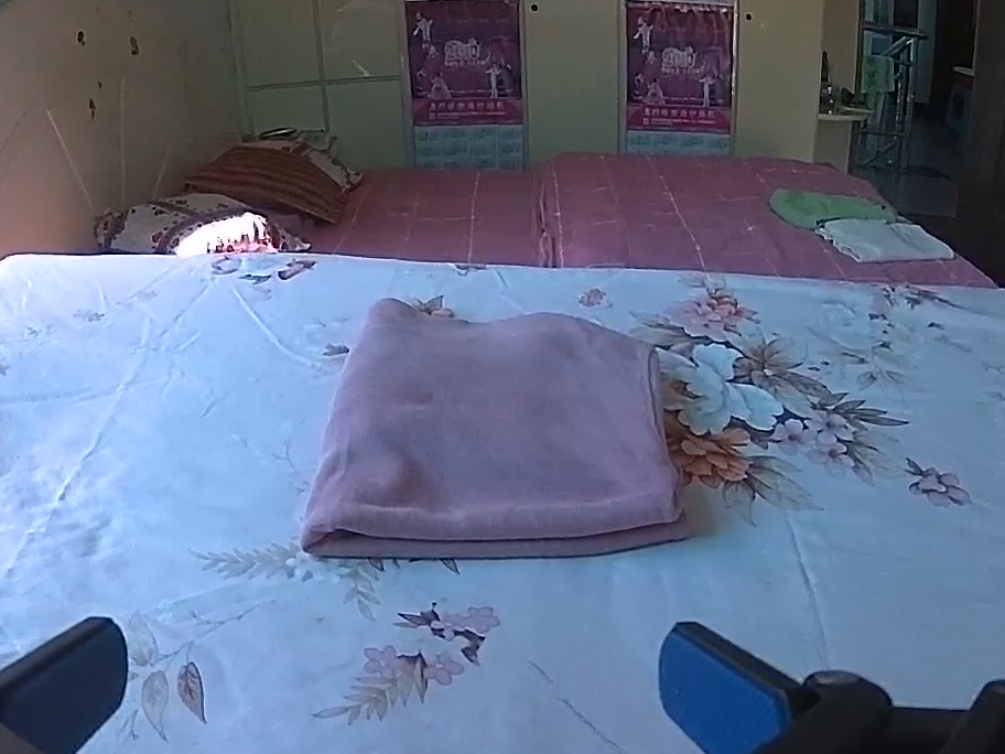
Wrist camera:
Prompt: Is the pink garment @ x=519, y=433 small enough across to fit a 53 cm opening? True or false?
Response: true

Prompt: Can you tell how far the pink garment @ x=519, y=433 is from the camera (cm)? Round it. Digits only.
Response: 57

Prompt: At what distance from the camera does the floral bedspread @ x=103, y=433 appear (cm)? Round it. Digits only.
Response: 65

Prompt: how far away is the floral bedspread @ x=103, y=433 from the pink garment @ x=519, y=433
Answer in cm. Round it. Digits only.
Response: 34

